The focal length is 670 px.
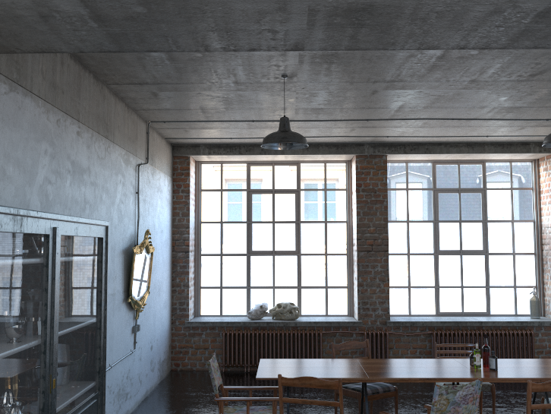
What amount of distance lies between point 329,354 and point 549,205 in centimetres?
471

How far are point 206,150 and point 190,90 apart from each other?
405 centimetres

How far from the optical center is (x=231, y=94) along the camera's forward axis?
7.94 metres

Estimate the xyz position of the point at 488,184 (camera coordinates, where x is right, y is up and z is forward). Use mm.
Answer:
(3961, 426, 12530)

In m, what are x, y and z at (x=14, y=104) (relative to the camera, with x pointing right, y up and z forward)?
(-1.91, 0.75, 4.90)

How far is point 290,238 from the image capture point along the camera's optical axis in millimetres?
12523

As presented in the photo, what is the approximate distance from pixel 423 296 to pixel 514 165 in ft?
9.79

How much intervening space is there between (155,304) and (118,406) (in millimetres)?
2467

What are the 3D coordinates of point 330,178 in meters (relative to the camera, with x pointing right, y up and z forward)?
(1.03, 0.53, 12.58)

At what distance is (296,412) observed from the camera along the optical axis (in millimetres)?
8667

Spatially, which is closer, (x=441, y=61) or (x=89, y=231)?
(x=89, y=231)

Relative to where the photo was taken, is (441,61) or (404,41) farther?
(441,61)

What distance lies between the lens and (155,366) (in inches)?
403

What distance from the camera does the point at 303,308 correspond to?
1244 cm

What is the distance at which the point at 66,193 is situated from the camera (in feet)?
20.0

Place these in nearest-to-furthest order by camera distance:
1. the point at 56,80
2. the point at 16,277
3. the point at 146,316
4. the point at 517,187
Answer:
the point at 16,277, the point at 56,80, the point at 146,316, the point at 517,187

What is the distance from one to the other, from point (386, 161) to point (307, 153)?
139cm

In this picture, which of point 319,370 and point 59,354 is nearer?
point 59,354

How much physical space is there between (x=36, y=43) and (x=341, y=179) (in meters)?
8.68

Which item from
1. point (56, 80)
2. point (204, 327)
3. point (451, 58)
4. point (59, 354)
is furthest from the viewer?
point (204, 327)

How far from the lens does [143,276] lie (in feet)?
29.8

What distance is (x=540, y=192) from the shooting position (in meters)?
12.4

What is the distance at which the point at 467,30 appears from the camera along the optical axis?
4152 millimetres
